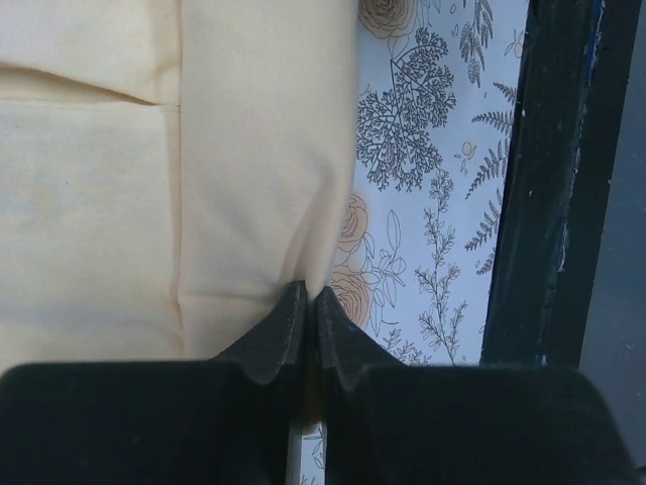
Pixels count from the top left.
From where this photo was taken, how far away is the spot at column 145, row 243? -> 13.4 cm.
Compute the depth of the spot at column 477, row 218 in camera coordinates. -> 23.2 cm.
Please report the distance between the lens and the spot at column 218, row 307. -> 14.5 cm.
